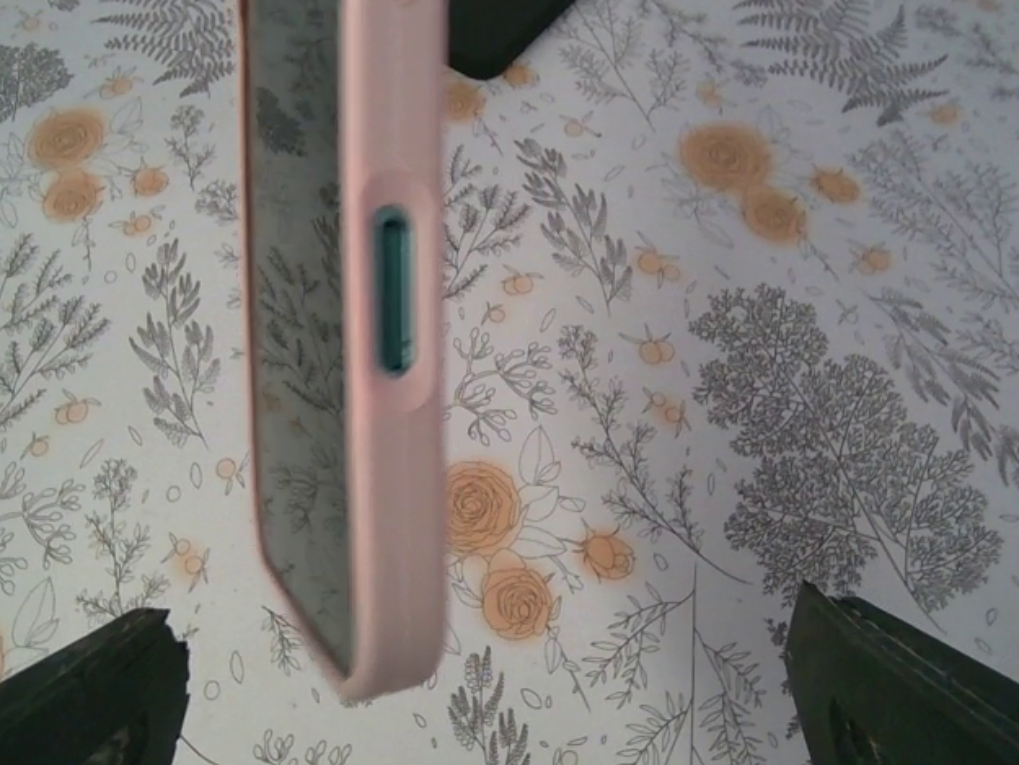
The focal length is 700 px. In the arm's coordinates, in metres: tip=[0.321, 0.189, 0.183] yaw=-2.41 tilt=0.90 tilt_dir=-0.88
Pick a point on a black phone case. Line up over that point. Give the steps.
Black phone case: pixel (481, 36)
Going straight down, the gripper lands at: (481, 704)
Error right in the image ≈ -0.005 m
Error up in the image ≈ 0.328 m
Image right, in the arm's axes = (cos(yaw), sin(yaw)) = (cos(-2.41), sin(-2.41)) = (-0.744, -0.668)
Image up, in the arm's axes = (-sin(yaw), cos(yaw)) = (0.668, -0.744)
Move = error right · image right + error up · image up = -0.005 · (-0.744, -0.668) + 0.328 · (0.668, -0.744) = (0.223, -0.241) m
New position = tip + move = (0.321, 0.189) + (0.223, -0.241) = (0.544, -0.052) m
Length of the move = √(0.223² + (-0.241)²) = 0.328 m
Lined up already (within 0.02 m)? 0.328 ≥ 0.02, so no
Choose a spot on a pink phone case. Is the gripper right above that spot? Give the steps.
Pink phone case: pixel (385, 121)
Going straight down, the gripper lands at: (481, 704)
Error right in the image ≈ -0.015 m
Error up in the image ≈ 0.049 m
Image right, in the arm's axes = (cos(yaw), sin(yaw)) = (cos(-2.41), sin(-2.41)) = (-0.744, -0.668)
Image up, in the arm's axes = (-sin(yaw), cos(yaw)) = (0.668, -0.744)
Move = error right · image right + error up · image up = -0.015 · (-0.744, -0.668) + 0.049 · (0.668, -0.744) = (0.044, -0.026) m
New position = tip + move = (0.321, 0.189) + (0.044, -0.026) = (0.365, 0.163) m
Length of the move = √(0.044² + (-0.026)²) = 0.051 m
Lined up (within 0.02 m)? 0.051 ≥ 0.02, so no
